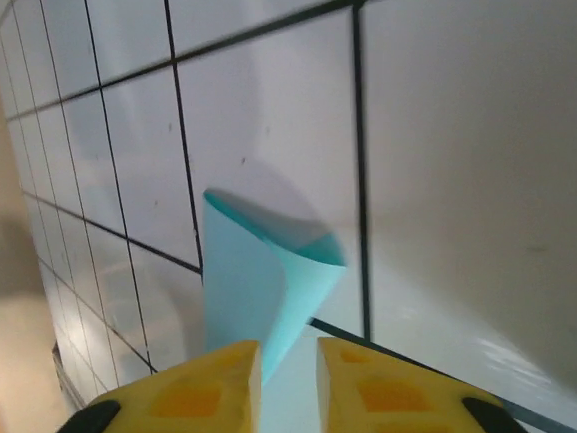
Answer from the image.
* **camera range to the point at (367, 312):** 12 centimeters
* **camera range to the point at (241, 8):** 13 centimeters
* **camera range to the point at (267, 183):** 14 centimeters
